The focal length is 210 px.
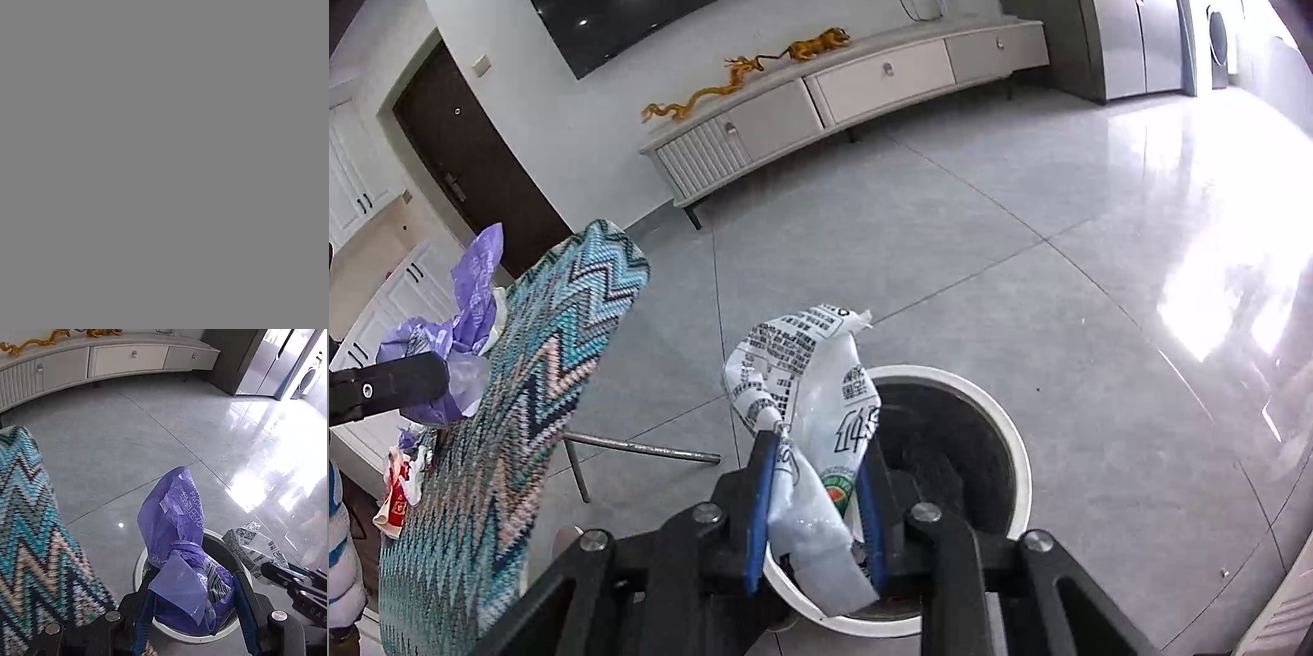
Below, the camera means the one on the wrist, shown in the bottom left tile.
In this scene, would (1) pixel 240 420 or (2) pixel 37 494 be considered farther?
(1) pixel 240 420

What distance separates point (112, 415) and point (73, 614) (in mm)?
1167

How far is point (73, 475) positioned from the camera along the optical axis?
32.47 inches

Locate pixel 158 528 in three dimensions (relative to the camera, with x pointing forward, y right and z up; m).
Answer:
(0.132, -0.004, -0.023)

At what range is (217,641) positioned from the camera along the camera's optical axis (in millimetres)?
508

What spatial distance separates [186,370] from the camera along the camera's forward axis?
62.19 inches

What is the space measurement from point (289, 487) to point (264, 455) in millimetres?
263

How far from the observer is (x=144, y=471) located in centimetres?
90.3

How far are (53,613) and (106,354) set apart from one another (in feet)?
4.613

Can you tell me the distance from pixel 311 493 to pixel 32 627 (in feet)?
4.698

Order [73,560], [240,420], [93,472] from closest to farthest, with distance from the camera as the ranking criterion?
[73,560] < [93,472] < [240,420]

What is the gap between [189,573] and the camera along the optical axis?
9.6 cm

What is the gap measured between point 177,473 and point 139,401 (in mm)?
1298

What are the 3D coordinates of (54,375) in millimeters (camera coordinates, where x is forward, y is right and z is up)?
(980, -672, 713)

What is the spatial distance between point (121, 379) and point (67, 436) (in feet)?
2.684

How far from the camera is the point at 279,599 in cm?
62.4

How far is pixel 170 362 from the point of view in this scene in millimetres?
1422

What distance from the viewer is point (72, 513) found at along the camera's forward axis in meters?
0.714

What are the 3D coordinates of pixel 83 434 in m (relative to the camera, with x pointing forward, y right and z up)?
(0.995, -0.418, 0.305)

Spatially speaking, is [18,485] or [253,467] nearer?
[18,485]

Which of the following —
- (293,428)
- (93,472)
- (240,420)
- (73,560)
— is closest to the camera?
(73,560)

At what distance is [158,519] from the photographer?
0.134 meters

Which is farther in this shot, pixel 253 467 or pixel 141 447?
pixel 253 467
